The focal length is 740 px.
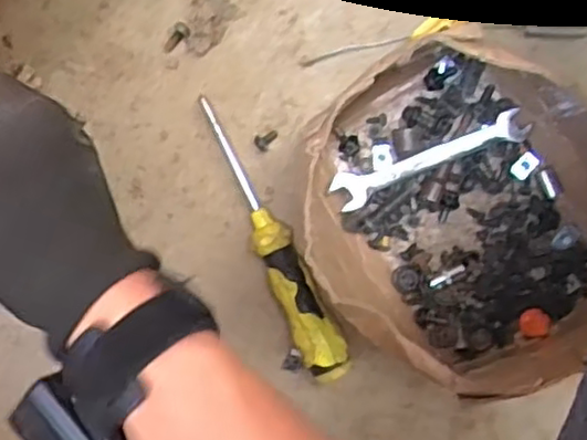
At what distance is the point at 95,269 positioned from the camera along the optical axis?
0.285 m

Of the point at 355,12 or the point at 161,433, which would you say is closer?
the point at 161,433

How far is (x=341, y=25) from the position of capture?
497 millimetres

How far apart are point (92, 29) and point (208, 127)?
0.348 ft

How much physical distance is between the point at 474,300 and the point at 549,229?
0.222 ft

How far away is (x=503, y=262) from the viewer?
48.6 centimetres

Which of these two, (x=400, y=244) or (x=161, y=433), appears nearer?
(x=161, y=433)

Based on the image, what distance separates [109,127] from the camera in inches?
20.32

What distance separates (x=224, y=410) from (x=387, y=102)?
290 millimetres

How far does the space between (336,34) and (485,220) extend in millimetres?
159

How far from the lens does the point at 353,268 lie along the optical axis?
47.9cm

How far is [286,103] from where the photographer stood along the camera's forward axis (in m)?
0.501

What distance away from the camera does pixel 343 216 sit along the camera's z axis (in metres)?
0.489

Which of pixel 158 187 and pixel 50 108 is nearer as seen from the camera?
pixel 50 108

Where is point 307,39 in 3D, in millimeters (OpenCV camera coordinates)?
(10, -122, 499)

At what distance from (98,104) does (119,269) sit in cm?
25.8

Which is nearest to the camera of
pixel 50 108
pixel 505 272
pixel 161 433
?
pixel 161 433

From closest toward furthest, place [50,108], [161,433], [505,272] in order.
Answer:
[161,433] < [50,108] < [505,272]

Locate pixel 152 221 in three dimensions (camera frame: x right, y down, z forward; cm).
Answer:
(-9.7, 0.1, 51.5)

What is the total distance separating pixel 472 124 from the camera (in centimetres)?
48.5

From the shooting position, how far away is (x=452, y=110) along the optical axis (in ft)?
1.579

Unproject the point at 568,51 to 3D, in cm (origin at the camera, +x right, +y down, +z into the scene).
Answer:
(17.8, -10.9, 47.1)

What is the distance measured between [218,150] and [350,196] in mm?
98
